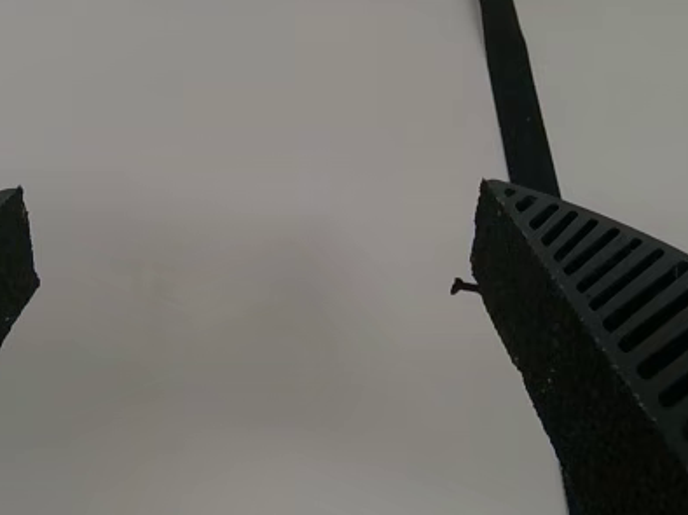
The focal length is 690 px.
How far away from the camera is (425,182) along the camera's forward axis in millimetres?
355

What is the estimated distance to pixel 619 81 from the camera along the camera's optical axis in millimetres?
407

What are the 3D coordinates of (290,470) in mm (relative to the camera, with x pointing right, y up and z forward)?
(-21, -82, 271)

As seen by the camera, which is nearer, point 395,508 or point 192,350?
point 395,508

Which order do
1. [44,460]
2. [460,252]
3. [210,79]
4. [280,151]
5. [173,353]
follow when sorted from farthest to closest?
[210,79], [280,151], [460,252], [173,353], [44,460]

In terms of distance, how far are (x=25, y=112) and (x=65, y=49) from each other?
0.179ft

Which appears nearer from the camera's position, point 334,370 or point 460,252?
point 334,370

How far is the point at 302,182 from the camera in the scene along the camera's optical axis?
13.77 inches

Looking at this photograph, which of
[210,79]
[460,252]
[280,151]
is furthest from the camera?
[210,79]

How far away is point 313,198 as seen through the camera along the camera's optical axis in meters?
0.34

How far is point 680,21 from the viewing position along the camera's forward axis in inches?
17.42

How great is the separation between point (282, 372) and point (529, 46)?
25.9 cm

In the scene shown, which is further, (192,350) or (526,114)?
(526,114)

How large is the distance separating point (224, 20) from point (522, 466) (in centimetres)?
30.6

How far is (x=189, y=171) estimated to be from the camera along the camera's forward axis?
13.75 inches

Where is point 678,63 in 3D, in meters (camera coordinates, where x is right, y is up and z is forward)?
(0.202, 0.118, 0.419)

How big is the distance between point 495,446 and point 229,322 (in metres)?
0.12

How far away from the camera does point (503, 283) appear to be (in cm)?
11.2

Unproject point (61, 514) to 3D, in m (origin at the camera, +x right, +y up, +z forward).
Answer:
(-0.106, -0.096, 0.255)

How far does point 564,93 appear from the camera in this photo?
39.8 centimetres

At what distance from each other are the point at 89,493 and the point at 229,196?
0.494 feet

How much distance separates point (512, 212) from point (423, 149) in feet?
0.87

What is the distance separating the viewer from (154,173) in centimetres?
34.7
